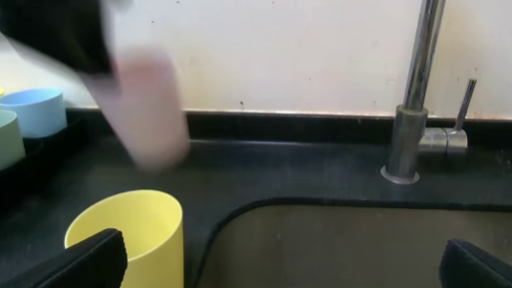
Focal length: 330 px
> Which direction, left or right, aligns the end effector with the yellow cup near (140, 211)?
left
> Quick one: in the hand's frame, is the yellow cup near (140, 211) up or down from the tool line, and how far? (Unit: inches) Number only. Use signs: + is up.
-3.8
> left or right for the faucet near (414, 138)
right
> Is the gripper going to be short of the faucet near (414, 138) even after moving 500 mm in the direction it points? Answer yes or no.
No
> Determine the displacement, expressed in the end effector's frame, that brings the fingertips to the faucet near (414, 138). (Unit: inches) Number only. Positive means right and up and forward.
[5.8, -4.2, 10.7]
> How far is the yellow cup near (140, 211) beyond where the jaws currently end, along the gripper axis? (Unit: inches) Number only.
4.9
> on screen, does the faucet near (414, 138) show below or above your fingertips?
Above
